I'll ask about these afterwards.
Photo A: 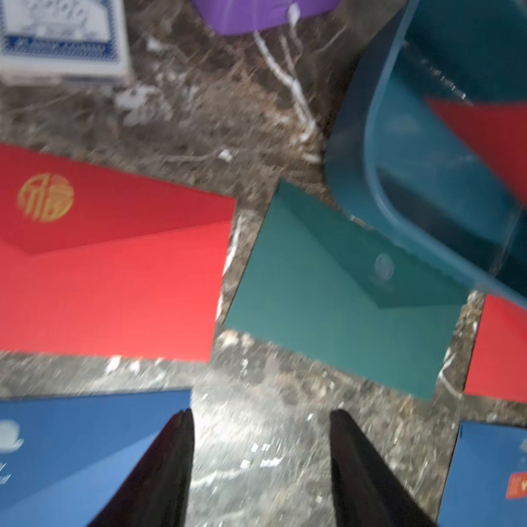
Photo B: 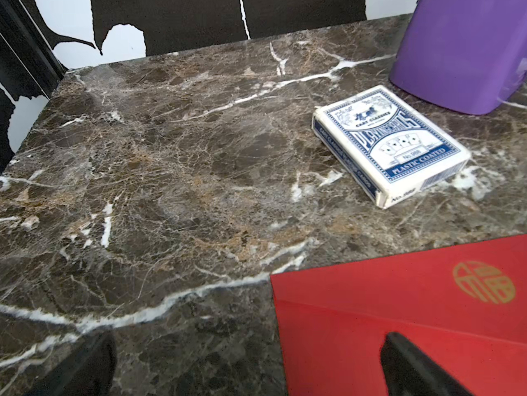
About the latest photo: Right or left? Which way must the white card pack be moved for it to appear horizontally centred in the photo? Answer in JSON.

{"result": "left"}

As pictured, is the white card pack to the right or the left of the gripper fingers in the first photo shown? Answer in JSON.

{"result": "left"}

